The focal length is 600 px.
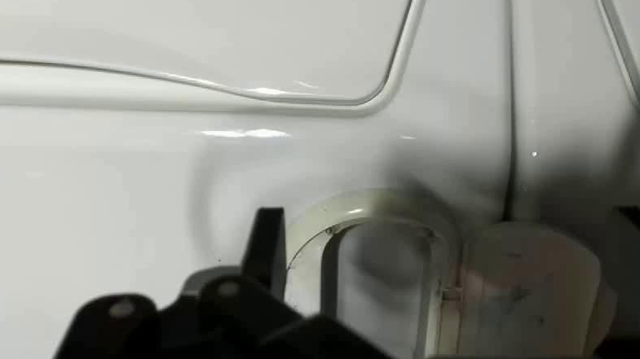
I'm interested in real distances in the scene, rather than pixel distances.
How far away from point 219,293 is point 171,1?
35.3 cm

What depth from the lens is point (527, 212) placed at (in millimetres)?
416

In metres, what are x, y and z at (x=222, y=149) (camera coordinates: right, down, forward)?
(-0.068, -0.021, 0.415)

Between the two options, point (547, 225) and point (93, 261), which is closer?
point (547, 225)

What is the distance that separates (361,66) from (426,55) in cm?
4.6

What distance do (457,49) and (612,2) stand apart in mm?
119

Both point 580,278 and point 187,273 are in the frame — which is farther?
point 187,273

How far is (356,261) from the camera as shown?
44.1 cm

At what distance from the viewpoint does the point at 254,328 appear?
4.09 inches

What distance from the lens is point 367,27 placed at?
41.6 cm

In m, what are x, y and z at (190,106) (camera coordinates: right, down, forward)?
(-0.090, -0.051, 0.417)

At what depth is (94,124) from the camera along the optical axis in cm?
41.9

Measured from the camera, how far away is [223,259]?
44.0 centimetres

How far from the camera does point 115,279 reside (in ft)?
1.480

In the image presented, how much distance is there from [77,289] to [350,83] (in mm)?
256

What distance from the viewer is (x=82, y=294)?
0.457m

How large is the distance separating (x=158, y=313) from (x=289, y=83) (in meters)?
0.311

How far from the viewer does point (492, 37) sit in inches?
16.32

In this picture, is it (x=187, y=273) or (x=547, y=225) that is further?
(x=187, y=273)

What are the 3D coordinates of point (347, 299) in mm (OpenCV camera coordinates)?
(21, 91, 454)

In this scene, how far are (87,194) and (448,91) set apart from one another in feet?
0.866
